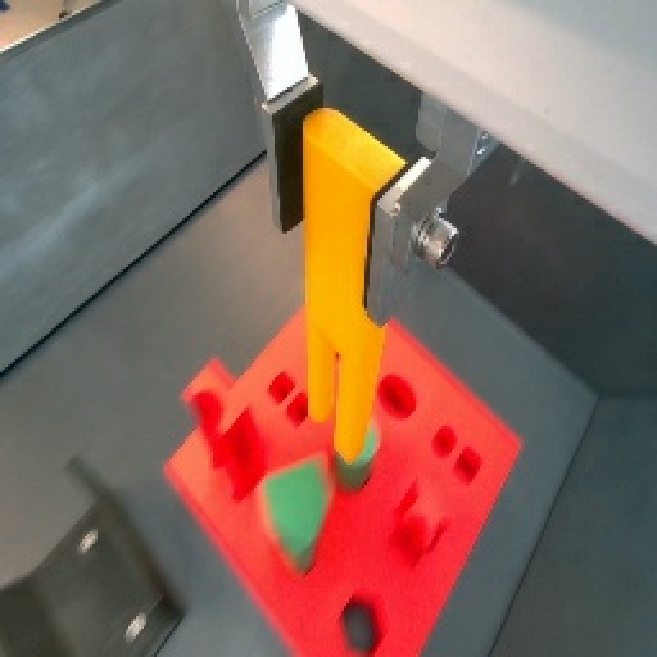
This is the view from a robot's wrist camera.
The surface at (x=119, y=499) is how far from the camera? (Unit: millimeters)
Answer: Maybe 390 millimeters.
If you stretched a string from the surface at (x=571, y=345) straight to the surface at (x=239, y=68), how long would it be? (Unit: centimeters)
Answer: The distance is about 51.0 centimeters.
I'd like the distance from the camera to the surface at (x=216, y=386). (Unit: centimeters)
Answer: 27.4 centimeters from the camera.
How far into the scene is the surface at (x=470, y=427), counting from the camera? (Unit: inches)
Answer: Approximately 14.8 inches.
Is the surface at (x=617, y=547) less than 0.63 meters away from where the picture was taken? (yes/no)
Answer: Yes
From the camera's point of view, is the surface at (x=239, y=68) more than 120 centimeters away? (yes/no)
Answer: No
